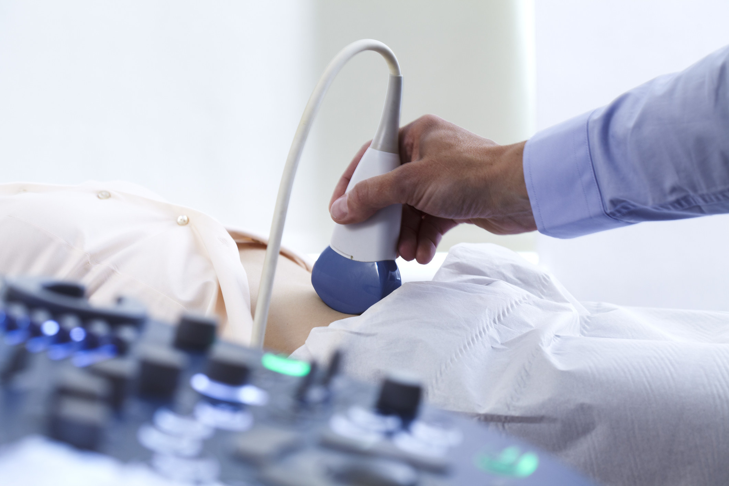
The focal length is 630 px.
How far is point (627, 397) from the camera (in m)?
0.34
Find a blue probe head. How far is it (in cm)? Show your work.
Location: (353, 281)
Edges: (311, 279), (401, 284)
Span in pixels = sqrt((401 - 311)^2 + (284 - 279)^2) = 90 px
Actual span: about 7.5 cm
Distance from the camera = focal length * actual span / span in pixels = 630 * 7.5 / 90 = 52.5 cm
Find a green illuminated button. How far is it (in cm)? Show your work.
Location: (509, 463)
Edges: (476, 461), (539, 463)
Span in pixels = sqrt((539 - 476)^2 + (463 - 461)^2) = 63 px
Actual span: about 2.0 cm
Distance from the camera = focal length * actual span / span in pixels = 630 * 2.0 / 63 = 20.0 cm
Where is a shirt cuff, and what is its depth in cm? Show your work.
Location: (564, 182)
Edges: (552, 126), (576, 234)
Span in pixels = sqrt((576 - 552)^2 + (234 - 126)^2) = 111 px
Actual span: about 7.8 cm
Distance from the camera = focal length * actual span / span in pixels = 630 * 7.8 / 111 = 44.3 cm
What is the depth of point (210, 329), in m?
0.22
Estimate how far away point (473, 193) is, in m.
0.47
